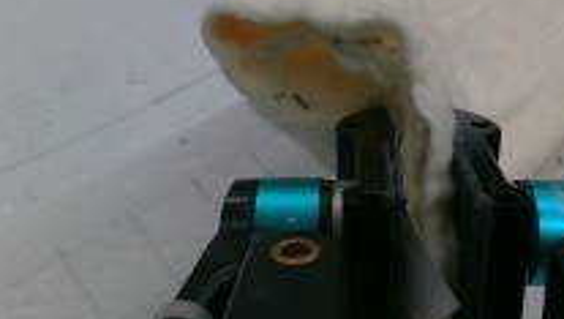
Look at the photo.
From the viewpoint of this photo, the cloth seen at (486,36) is 7.0 inches away.
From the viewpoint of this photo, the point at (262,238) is 2.9 inches away.
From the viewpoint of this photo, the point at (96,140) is 7.3 inches away.
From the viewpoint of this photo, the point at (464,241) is 3.5 inches away.
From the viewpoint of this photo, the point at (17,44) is 8.1 inches away.
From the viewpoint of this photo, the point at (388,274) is 3.2 inches away.
